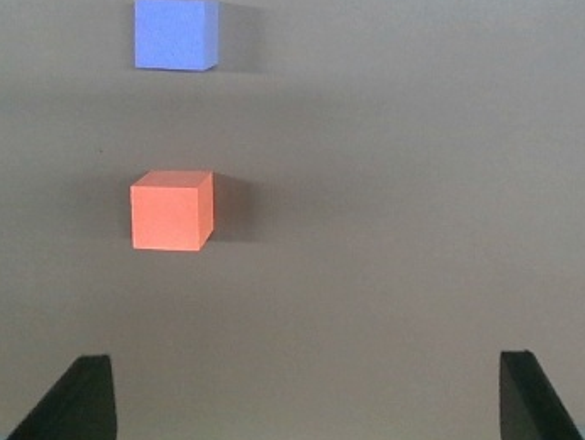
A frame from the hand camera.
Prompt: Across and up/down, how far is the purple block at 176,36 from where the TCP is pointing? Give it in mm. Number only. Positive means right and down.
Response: (-135, -90)

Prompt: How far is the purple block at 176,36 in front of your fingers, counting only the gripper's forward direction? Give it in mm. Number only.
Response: 411

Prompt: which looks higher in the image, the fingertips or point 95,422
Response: the fingertips

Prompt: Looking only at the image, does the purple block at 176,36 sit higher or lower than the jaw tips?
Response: higher

